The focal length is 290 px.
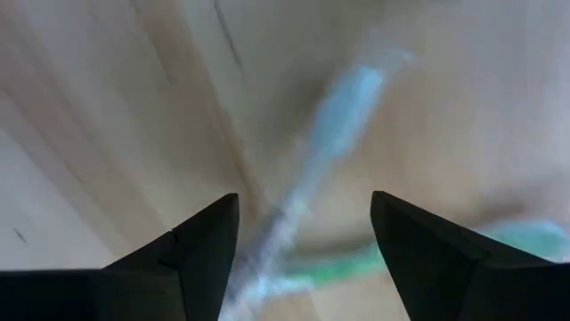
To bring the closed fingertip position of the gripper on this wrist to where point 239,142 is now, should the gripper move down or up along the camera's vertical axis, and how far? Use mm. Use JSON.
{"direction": "up", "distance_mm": 25}

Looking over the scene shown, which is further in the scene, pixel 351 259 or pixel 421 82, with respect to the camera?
pixel 351 259

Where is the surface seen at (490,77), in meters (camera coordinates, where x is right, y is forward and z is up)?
(0.075, 0.104, 0.029)

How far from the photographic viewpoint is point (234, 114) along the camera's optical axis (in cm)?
10.2

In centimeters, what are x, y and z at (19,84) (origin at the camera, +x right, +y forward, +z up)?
(-8.5, 9.2, 2.4)

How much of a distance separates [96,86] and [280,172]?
0.07 metres

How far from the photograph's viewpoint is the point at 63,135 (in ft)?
0.33

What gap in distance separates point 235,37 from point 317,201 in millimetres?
69

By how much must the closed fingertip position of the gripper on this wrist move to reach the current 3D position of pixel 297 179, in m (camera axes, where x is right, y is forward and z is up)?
(-0.005, 0.005, 0.010)

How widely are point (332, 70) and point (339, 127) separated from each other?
0.02m

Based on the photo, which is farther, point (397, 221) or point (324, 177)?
point (324, 177)

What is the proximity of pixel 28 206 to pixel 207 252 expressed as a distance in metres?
0.09

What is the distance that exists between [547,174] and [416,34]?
89mm

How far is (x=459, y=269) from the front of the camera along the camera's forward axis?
63 millimetres

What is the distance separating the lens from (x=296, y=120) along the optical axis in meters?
0.10

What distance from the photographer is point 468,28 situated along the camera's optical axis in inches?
3.80

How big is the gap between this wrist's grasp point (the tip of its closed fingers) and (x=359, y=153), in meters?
0.03

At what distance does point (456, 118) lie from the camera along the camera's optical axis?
0.11 meters

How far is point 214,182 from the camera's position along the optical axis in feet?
0.37

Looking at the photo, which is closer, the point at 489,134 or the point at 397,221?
the point at 397,221

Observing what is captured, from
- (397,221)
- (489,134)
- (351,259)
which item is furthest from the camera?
(351,259)

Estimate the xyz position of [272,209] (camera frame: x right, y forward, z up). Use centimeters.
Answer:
(-0.4, 11.9, -2.1)

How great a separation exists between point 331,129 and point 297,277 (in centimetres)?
7.2

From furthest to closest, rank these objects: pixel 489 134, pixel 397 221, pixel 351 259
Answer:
pixel 351 259 > pixel 489 134 > pixel 397 221

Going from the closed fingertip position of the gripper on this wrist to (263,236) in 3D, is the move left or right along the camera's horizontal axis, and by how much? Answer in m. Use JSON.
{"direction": "left", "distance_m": 0.019}

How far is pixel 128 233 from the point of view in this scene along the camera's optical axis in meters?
0.12

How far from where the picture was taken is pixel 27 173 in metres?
0.10
